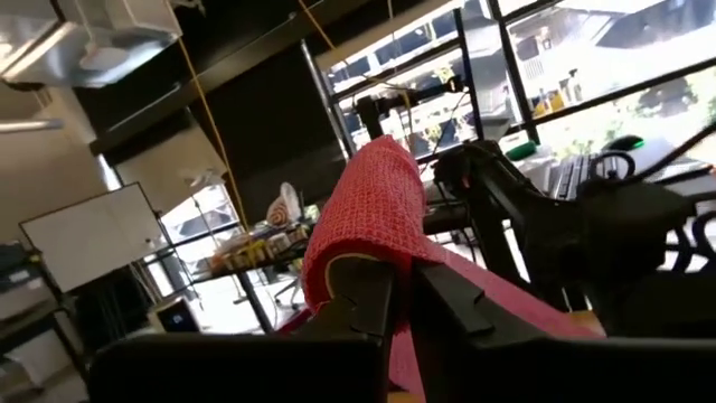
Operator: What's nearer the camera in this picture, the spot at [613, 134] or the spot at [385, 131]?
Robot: The spot at [385, 131], by the look of it.
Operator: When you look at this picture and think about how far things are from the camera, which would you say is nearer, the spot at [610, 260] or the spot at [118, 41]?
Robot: The spot at [610, 260].
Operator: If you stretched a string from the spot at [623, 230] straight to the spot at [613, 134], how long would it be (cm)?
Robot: Around 307 cm.
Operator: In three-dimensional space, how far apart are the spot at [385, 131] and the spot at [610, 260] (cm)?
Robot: roughly 86 cm
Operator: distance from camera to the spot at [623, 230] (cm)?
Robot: The camera is 29 cm from the spot at [623, 230].
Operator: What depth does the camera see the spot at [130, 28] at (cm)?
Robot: Roughly 296 cm from the viewpoint.
